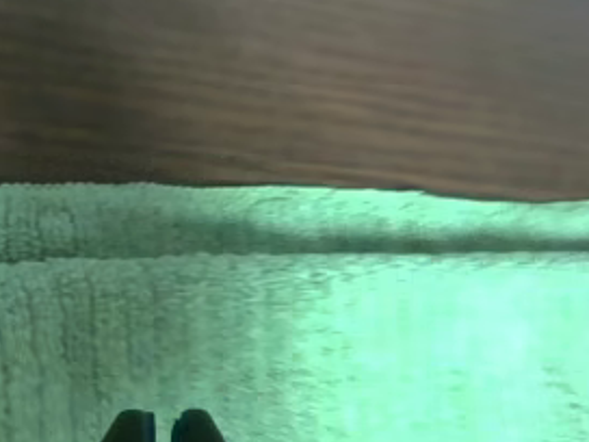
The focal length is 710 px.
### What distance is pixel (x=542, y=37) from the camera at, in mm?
Approximately 291 mm.

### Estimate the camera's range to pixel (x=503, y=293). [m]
Depth: 0.226 m.

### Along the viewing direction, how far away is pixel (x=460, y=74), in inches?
10.3 in or so.

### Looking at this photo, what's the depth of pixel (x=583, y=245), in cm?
26.4 cm or so.

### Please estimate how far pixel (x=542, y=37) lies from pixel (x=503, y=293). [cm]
11.8 cm or so.

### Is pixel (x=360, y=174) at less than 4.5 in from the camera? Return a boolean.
false

